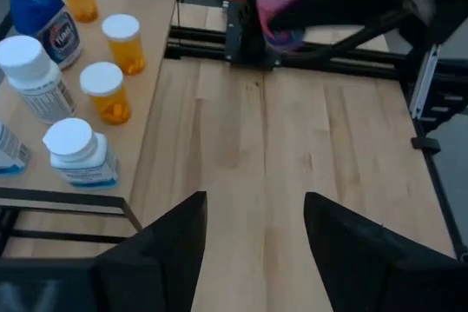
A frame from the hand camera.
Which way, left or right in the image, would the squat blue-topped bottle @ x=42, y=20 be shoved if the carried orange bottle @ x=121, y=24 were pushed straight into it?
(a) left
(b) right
a
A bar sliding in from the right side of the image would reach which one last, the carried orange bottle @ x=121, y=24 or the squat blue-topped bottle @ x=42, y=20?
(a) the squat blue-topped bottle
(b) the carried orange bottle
a
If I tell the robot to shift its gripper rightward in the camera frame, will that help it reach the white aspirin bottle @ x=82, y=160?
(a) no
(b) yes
a
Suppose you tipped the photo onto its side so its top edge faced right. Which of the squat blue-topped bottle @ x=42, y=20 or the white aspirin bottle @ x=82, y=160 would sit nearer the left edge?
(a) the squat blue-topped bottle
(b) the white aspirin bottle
b
